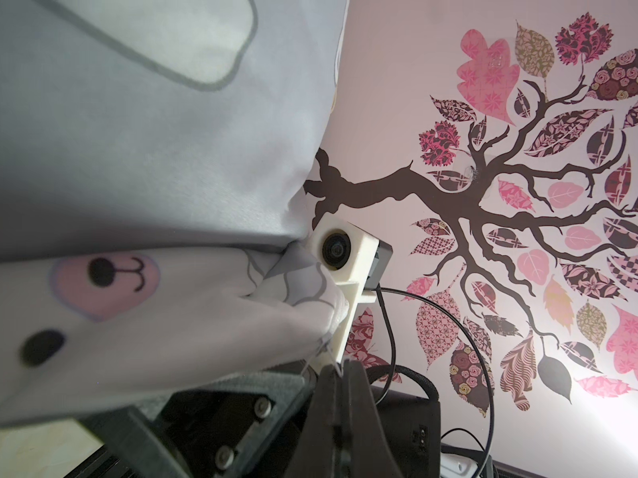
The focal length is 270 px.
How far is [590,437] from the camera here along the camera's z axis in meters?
0.491

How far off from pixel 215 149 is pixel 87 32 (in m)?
0.035

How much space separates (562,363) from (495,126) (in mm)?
445

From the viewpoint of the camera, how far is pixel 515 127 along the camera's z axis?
46.8 centimetres

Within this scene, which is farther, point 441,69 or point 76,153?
point 441,69

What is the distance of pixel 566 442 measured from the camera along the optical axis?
1.663 feet

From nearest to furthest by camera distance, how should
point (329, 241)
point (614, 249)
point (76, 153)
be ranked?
point (76, 153)
point (329, 241)
point (614, 249)

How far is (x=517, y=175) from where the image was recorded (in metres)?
0.475

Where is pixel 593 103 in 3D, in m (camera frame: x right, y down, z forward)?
(0.471, -0.218, 0.424)

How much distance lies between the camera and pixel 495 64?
0.468 metres

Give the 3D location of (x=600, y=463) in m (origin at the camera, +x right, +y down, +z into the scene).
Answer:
(0.547, 0.409, 0.491)

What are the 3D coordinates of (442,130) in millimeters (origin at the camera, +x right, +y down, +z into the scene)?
(245, -203, 512)

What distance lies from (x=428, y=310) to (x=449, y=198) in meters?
0.228

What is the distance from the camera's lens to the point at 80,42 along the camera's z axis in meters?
0.064

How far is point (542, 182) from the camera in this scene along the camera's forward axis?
46.3 centimetres

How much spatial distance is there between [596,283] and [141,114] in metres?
0.676

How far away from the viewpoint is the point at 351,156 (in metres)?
0.583

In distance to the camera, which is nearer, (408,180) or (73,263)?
(73,263)

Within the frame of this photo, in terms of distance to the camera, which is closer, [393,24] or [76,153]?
[76,153]

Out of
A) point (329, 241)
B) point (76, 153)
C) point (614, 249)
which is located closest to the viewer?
point (76, 153)

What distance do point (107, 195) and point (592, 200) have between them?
2.142 feet

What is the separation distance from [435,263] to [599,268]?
276 mm

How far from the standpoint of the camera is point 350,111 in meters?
0.572
